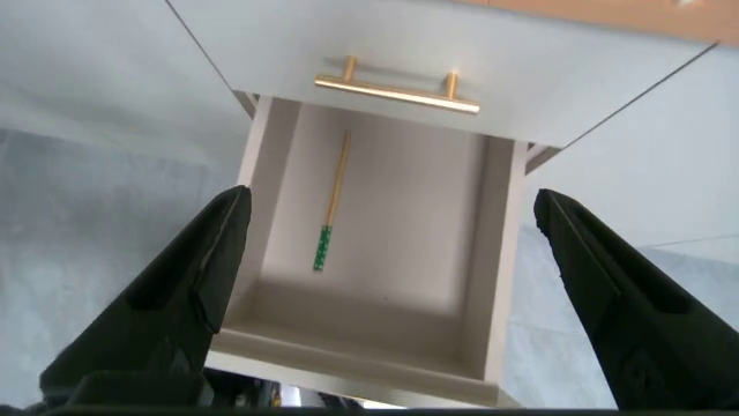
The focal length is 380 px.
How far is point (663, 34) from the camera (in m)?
0.232
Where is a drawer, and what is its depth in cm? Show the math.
Pixel: (550, 71)
Opposite edges: (182, 19), (635, 96)
Span in pixels = sqrt((635 - 182)**2 + (96 - 19)**2) = 459 px
Actual span ~ 36.6 cm
Distance from the camera = focal length * actual span / span in pixels = 380 * 36.6 / 459 = 30.3 cm
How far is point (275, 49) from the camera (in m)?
0.319
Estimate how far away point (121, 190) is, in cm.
95.6
